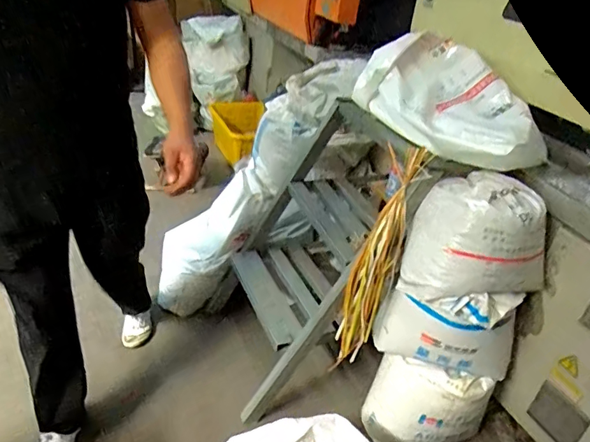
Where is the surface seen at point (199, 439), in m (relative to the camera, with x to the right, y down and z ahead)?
(-0.294, 0.673, 1.439)

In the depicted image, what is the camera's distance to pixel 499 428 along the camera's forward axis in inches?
58.03

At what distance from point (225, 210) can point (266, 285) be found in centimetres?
34.2

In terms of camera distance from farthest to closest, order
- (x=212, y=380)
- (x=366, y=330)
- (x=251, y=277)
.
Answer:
(x=251, y=277) → (x=212, y=380) → (x=366, y=330)

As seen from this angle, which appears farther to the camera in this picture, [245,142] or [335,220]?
[245,142]

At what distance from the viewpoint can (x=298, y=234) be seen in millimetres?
1799

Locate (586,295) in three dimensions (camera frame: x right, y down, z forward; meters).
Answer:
(0.725, 0.186, 1.160)

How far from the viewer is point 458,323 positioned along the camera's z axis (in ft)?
3.885

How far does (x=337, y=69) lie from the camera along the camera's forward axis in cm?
179.5

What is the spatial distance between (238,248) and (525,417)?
1.056m

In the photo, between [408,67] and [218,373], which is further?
[218,373]

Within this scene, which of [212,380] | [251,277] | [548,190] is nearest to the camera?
[548,190]

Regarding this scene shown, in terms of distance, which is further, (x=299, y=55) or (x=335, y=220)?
(x=299, y=55)

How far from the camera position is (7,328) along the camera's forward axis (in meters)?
1.544

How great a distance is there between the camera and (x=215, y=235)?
6.005 ft

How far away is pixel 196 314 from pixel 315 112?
2.961ft

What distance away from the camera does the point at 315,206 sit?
5.724 feet

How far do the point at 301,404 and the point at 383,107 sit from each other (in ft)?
3.254

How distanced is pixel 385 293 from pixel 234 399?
640 millimetres

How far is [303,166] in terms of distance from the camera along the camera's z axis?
1.633m

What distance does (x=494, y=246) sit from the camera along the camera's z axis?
1098 mm

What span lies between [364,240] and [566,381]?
25.53 inches

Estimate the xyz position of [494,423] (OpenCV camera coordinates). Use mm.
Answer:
(633, 643, 1478)
